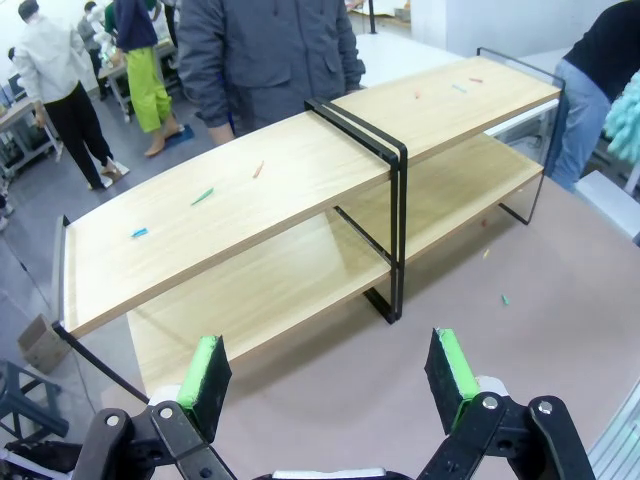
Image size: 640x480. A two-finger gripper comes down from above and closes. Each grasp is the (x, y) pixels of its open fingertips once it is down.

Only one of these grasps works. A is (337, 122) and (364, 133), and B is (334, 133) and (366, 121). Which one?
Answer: B

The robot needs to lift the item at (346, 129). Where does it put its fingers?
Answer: [[334, 142], [391, 131]]

